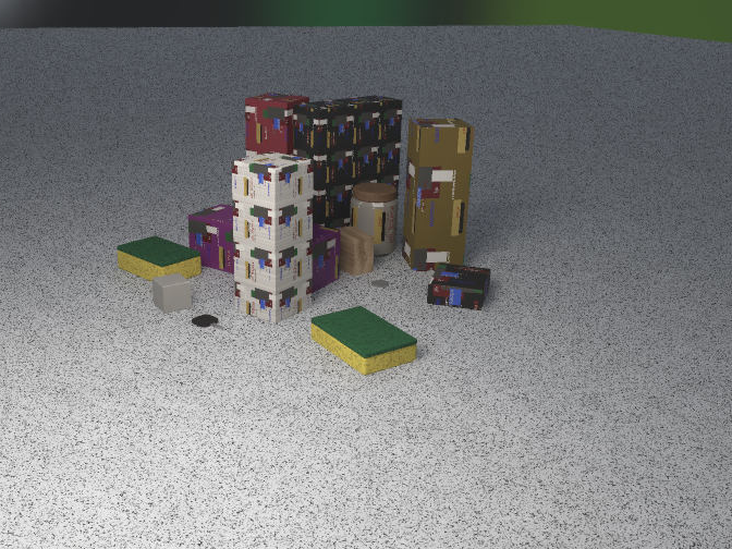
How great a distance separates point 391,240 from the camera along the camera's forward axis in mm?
1250

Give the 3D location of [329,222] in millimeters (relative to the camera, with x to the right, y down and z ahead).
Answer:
(-57, -81, 1280)

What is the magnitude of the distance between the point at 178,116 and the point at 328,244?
4.479 feet

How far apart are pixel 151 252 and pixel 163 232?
0.199m

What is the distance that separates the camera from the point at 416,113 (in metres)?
2.489

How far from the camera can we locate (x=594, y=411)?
83.5cm

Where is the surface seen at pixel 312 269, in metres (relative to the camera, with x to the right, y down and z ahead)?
(-0.072, -0.007, 1.092)

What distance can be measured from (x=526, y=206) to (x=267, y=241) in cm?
72.0

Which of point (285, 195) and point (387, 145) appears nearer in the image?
point (285, 195)

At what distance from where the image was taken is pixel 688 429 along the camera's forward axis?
2.650 ft

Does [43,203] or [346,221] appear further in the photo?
[43,203]

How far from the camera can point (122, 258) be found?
3.787ft

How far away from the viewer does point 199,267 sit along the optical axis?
1150 mm

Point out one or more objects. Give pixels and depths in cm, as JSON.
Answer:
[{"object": "jar", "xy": [376, 215], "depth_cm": 122.2}, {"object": "box", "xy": [272, 234], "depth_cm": 96.8}, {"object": "sponge", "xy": [363, 340], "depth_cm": 90.9}]

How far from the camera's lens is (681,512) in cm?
68.3

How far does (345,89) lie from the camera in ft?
9.571

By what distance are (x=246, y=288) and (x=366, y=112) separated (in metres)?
0.396
